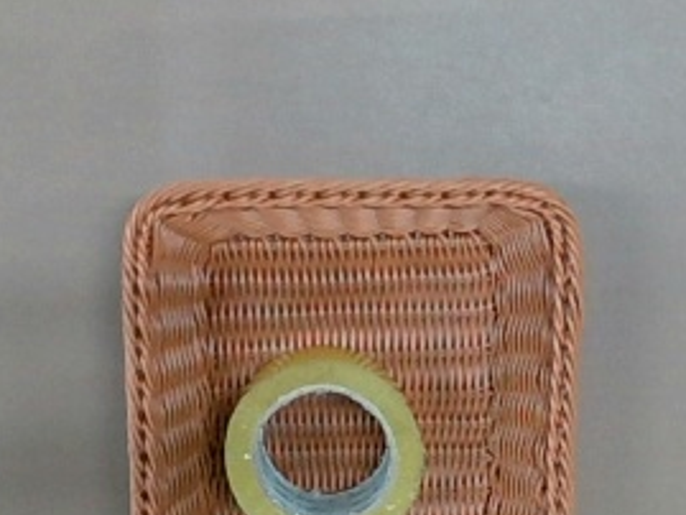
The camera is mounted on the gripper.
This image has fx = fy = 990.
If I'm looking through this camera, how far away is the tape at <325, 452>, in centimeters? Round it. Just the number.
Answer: 59
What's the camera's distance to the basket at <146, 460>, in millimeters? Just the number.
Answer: 539
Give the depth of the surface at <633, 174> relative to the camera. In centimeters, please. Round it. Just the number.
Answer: 58
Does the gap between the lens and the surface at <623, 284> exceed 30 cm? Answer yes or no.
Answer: yes
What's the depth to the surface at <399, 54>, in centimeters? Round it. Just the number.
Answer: 57
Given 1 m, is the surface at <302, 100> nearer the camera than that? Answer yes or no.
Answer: yes
